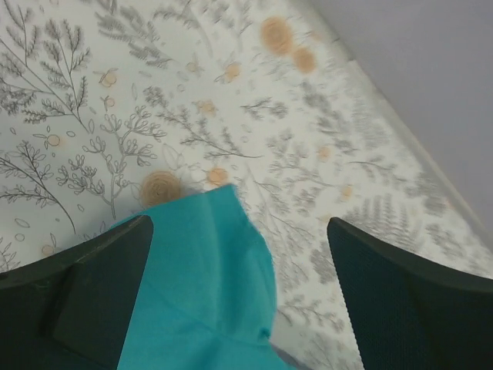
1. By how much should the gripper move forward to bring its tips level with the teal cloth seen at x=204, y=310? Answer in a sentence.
Looking down the gripper's axis, the fingertips are behind the teal cloth by 13 millimeters.
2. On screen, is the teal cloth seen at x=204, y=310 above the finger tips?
No.
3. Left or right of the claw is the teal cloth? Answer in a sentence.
With the gripper as reference, the teal cloth sits to the left.
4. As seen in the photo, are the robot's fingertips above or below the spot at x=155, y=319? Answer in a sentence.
In the photo, the robot's fingertips are above the spot at x=155, y=319.
